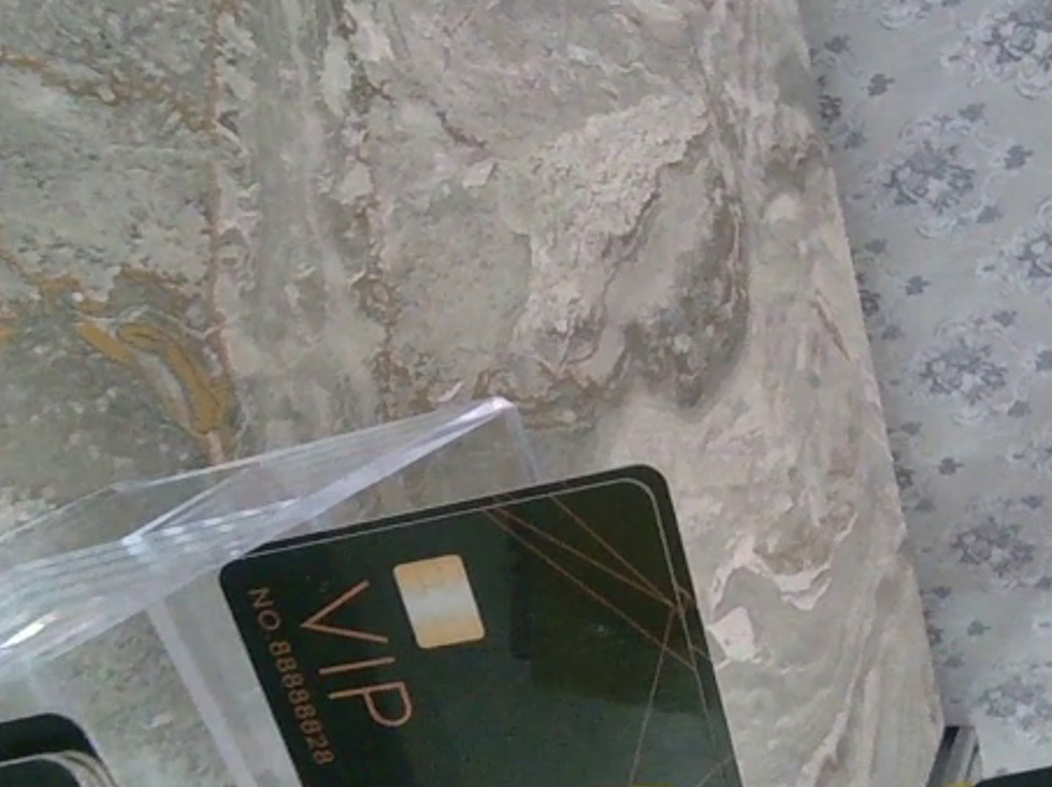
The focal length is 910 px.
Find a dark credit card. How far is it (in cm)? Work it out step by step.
Pixel: (488, 658)
Edges: (280, 724), (702, 634)
Apparent span = √((702 - 280)² + (724 - 634)²) = 431 px
Real span ≈ 5.4 cm
Distance from the camera = focal length · real span / apparent span = 910 · 5.4 / 431 = 11.4 cm
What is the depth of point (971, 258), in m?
0.511
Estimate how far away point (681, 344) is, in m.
0.313
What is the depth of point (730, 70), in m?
0.368
